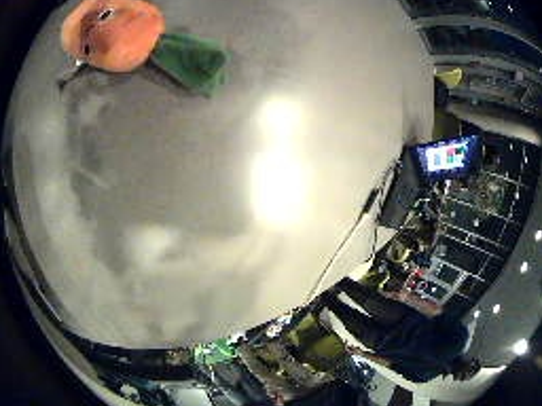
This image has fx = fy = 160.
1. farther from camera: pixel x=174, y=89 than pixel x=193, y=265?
No
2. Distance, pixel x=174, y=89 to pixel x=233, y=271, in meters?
0.227m
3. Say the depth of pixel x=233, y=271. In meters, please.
0.219m
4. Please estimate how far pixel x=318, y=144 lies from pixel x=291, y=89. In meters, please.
0.084m
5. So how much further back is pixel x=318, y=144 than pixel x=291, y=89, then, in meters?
0.049m
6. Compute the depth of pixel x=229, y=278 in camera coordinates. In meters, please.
0.220m
